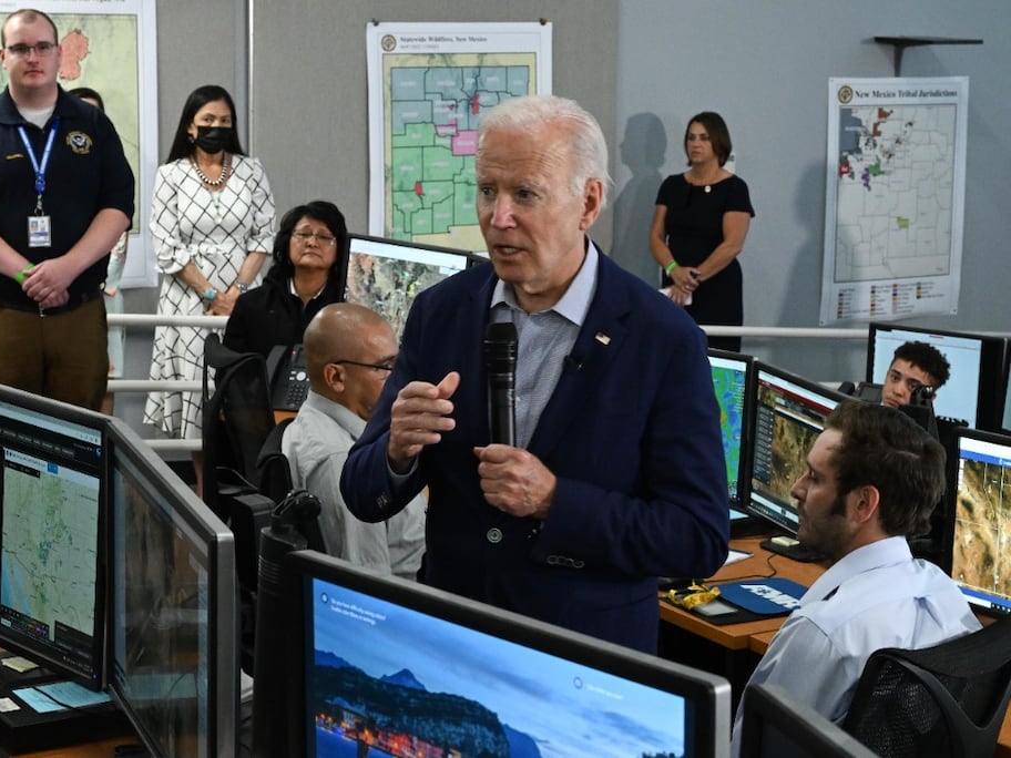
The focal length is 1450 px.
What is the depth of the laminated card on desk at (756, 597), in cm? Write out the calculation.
Opposite edges: (718, 596), (806, 590)
Physical span: about 19.6 cm
Span in pixels = sqrt((806 - 718)^2 + (596 - 590)^2) = 88 px
Depth = focal length * physical span / span in pixels = 1450 * 19.6 / 88 = 323.0 cm
